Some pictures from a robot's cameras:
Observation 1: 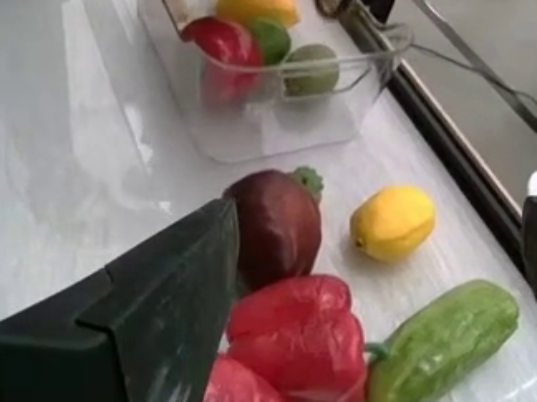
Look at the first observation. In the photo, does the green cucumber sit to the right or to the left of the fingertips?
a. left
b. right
b.
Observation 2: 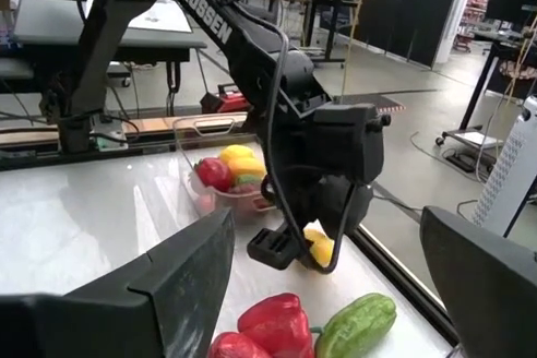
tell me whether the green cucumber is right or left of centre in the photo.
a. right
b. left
a.
